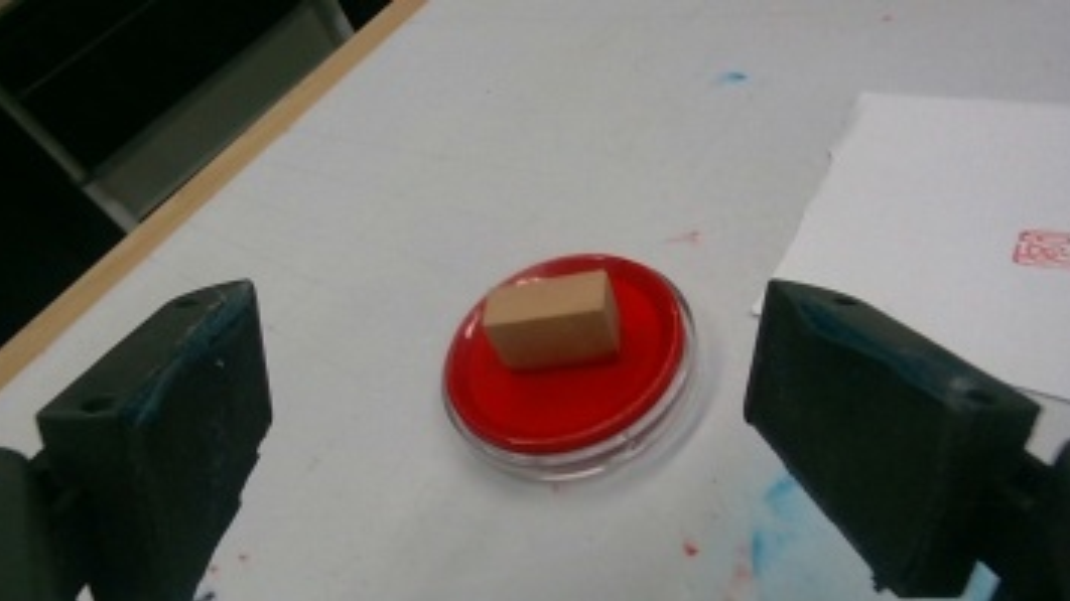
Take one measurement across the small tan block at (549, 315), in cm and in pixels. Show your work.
Real span ≈ 2.5 cm
Edge pixels: (544, 280), (556, 363)
Span in pixels = √((556 − 544)² + (363 − 280)²) = 84 px
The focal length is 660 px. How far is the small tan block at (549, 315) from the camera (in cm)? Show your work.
Distance = focal length × real span ÷ span in pixels = 660 × 2.5 ÷ 84 = 19.6 cm
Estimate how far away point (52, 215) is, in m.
1.466
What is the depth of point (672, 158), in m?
0.258
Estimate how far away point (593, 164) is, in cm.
27.6
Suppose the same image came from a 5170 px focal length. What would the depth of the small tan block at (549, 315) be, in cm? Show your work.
Distance = focal length × real span ÷ span in pixels = 5170 × 2.5 ÷ 84 = 153.9 cm
